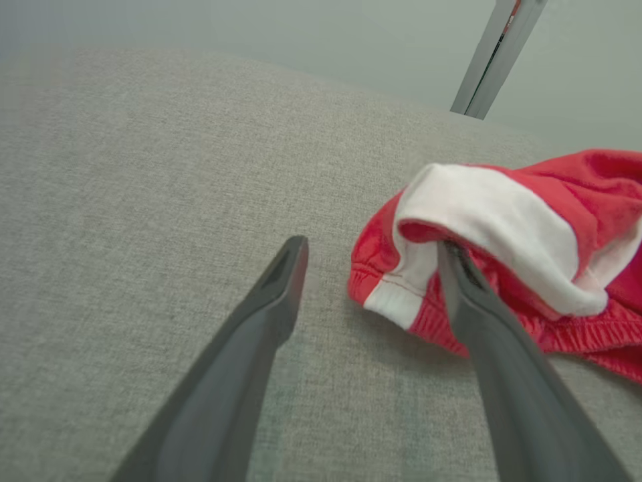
Relative to the camera, pixel x=450, y=246 sits at a depth of 0.094 metres.
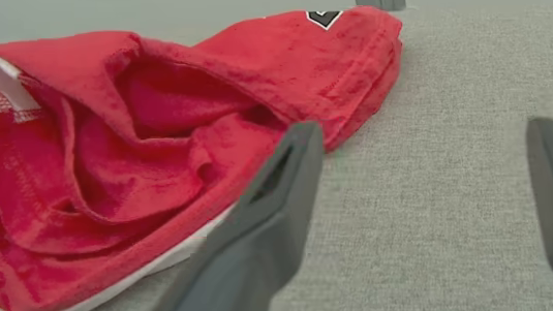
Relative to the camera, pixel x=106, y=129 sits at a depth of 0.251 metres.
